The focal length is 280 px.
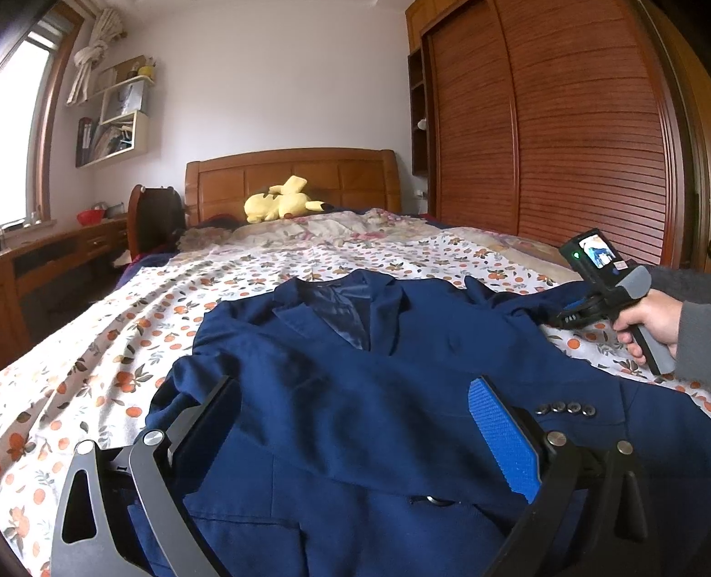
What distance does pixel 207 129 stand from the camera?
5.145ft

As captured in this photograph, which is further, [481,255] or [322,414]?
[481,255]

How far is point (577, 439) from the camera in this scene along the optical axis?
0.14m

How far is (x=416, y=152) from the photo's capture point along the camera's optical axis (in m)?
1.97

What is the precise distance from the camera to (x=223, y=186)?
1.64 metres

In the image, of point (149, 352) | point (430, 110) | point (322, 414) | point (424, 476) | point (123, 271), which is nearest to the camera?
point (424, 476)

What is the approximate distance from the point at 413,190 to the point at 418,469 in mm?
2186

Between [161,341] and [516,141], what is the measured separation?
4.395ft

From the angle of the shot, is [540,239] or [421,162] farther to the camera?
[421,162]

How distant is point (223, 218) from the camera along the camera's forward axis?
1549 millimetres

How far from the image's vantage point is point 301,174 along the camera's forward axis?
5.782ft

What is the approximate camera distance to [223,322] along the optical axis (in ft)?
1.25

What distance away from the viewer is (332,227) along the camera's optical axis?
56.90 inches

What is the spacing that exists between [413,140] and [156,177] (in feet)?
6.44

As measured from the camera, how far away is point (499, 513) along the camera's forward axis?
107mm

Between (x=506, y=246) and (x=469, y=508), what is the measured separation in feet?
2.58

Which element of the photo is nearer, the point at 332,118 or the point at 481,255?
the point at 481,255

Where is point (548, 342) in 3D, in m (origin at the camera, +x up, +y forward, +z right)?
(-0.068, 0.300, 0.254)

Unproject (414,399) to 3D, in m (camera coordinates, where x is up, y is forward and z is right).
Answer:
(-0.099, 0.235, 0.053)

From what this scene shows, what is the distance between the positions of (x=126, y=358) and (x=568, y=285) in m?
0.76

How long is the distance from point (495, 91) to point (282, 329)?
54.04 inches

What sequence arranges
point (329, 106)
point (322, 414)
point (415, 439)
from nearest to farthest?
point (415, 439) < point (322, 414) < point (329, 106)

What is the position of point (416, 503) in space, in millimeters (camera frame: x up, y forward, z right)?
(-129, 130, 37)
